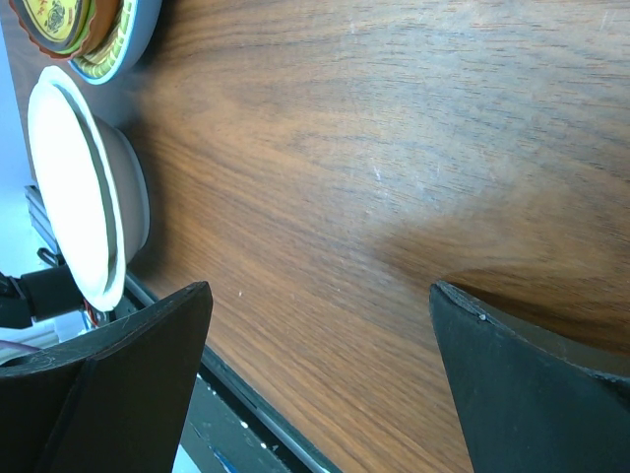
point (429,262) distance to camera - 15 cm.
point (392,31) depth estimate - 14 cm.
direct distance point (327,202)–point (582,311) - 11 cm.
